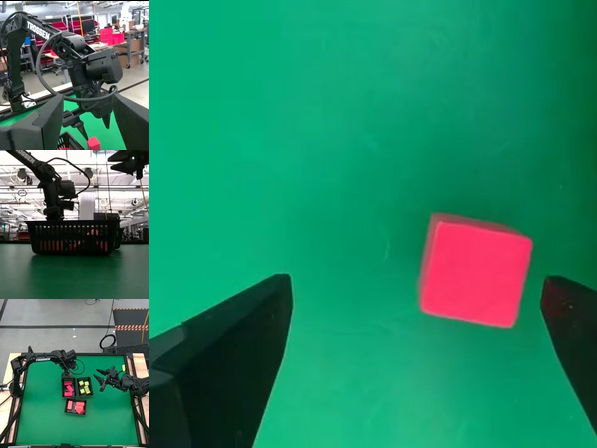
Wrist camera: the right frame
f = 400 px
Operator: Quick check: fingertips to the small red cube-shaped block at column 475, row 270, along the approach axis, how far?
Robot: 1.2 cm
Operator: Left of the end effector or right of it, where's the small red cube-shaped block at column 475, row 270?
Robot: right
